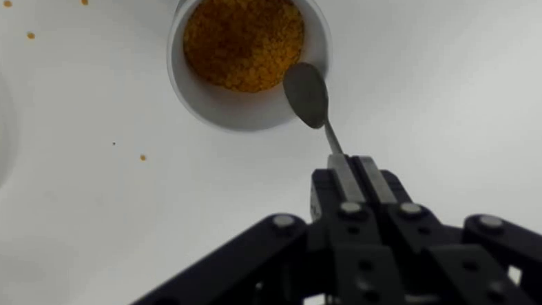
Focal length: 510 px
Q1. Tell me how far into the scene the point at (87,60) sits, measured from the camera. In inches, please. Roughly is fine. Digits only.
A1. 14

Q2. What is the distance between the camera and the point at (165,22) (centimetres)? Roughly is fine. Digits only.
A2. 34

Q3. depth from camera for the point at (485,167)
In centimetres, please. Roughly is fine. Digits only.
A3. 43

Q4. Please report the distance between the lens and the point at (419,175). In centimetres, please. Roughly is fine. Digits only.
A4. 43

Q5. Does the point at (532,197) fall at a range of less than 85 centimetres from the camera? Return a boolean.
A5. true

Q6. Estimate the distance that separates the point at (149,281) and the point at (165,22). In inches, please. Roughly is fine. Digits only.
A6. 9

